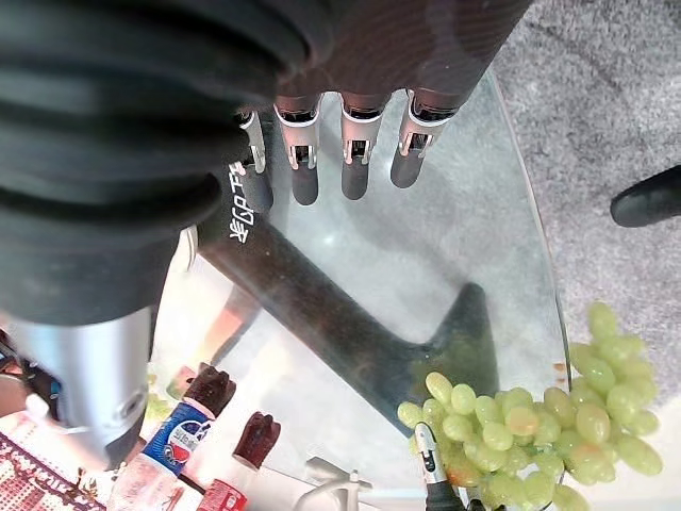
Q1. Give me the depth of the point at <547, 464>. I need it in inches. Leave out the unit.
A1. 10.2

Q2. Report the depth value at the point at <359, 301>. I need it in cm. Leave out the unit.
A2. 33.4

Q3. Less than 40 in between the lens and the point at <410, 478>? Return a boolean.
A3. true

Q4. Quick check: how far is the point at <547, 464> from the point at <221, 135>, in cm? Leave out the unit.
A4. 32.6

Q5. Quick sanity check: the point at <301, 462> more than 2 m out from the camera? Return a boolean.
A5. false

